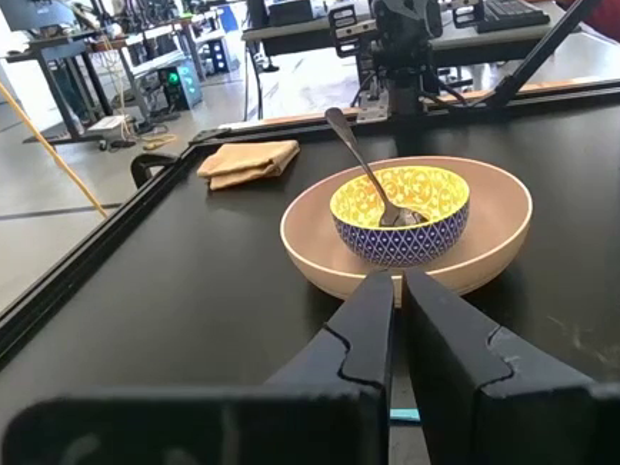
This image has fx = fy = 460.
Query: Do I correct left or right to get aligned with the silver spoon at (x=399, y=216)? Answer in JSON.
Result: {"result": "right"}
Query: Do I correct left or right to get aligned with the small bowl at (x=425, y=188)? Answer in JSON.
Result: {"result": "right"}
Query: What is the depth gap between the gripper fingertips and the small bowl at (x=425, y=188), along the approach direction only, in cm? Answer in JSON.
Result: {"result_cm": 32.7}
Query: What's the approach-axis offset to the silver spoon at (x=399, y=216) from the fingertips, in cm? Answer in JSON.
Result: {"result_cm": 29.9}
